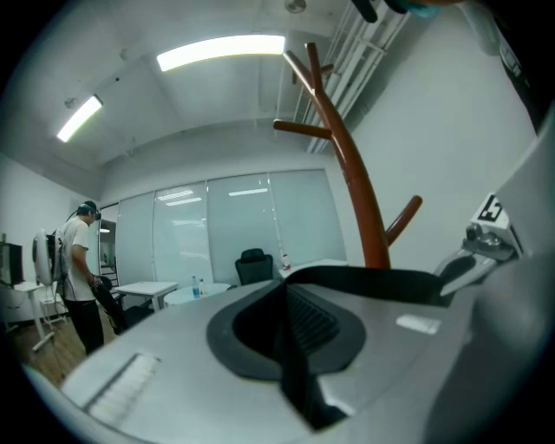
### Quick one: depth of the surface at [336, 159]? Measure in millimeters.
2517

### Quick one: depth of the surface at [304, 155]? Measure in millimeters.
2446

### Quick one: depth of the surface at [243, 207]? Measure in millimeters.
2058

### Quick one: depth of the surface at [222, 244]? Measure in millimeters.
1888

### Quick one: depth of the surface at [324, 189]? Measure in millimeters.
2335

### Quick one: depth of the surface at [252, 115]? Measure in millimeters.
2044

